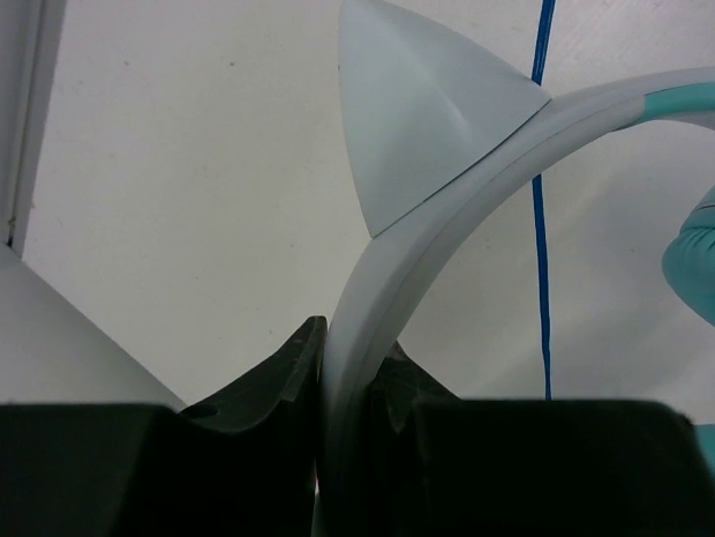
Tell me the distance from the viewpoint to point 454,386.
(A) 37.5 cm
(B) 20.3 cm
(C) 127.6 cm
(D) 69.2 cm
(A) 37.5 cm

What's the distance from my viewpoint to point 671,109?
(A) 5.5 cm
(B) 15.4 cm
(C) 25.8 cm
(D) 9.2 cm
(D) 9.2 cm

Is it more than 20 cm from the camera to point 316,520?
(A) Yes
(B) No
(B) No

